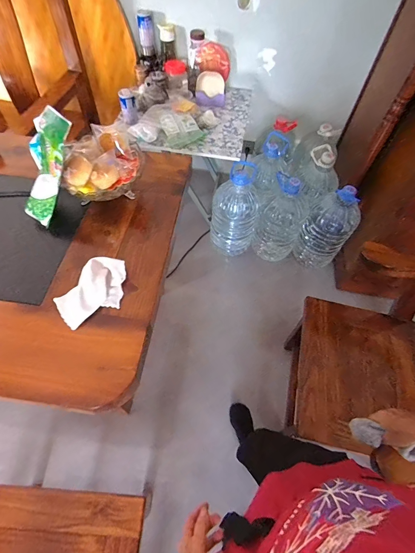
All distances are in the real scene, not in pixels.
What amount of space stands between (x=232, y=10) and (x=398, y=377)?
62.05 inches

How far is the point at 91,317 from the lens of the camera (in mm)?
639

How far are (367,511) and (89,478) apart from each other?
3.841ft

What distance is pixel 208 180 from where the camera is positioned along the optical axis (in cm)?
179.2

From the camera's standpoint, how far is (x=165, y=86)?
4.477ft

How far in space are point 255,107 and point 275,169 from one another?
36.9cm

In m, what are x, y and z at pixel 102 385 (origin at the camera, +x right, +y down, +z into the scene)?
(-0.202, 0.210, 0.571)

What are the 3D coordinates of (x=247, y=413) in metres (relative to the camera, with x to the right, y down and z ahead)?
(0.157, 0.537, 1.158)

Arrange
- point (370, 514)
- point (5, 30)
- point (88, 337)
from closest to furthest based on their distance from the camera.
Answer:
point (370, 514), point (88, 337), point (5, 30)

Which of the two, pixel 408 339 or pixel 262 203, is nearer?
pixel 408 339

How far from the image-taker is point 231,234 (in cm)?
151.4

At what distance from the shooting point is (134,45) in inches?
54.95

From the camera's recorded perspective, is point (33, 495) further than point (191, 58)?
No

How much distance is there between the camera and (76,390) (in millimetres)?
558

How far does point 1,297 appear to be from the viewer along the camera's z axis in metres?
0.670

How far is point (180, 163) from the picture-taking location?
91.4cm

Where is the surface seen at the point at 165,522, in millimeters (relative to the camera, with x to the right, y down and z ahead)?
(-146, 865, 1041)

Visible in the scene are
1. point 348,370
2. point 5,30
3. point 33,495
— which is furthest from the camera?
point 5,30

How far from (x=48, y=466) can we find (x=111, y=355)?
2.755ft

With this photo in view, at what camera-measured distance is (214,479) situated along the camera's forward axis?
1.165 meters

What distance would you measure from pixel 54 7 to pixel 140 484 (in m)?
1.886

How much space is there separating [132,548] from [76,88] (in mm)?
1697

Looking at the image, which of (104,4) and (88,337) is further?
(104,4)
